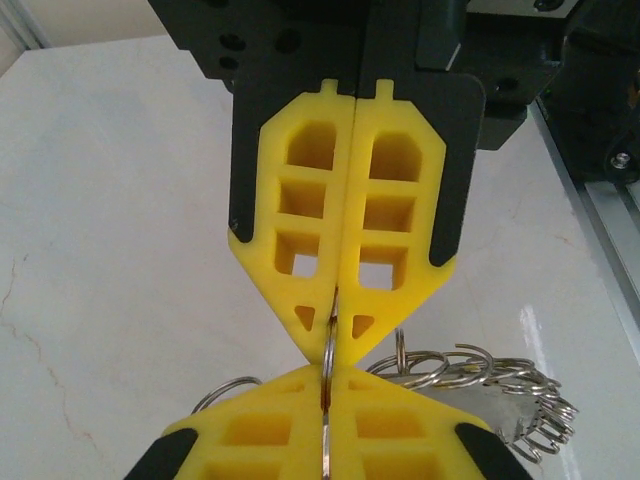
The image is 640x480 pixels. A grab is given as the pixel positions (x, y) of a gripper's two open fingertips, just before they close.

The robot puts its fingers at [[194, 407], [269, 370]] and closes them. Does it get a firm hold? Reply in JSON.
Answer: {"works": true}

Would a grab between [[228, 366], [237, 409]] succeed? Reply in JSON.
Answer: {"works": true}

